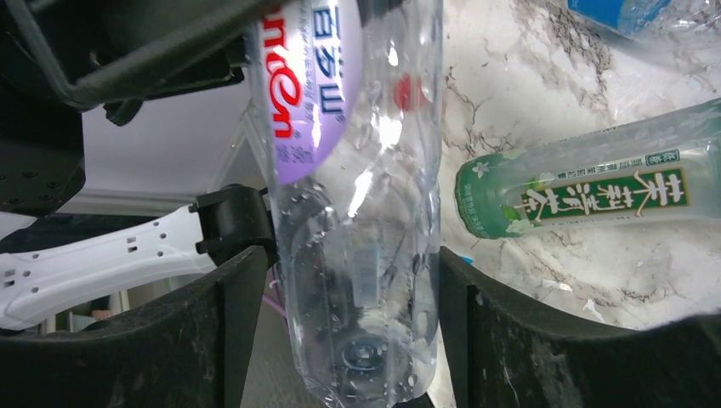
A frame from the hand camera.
Moving the green bottle at pixel [632, 173] away from the photo's centre by pulling: which side is the puller on, right or left?
Answer:
right
From the camera's own point of view, is the green bottle at pixel [632, 173] toward its right or left?
Answer:
right
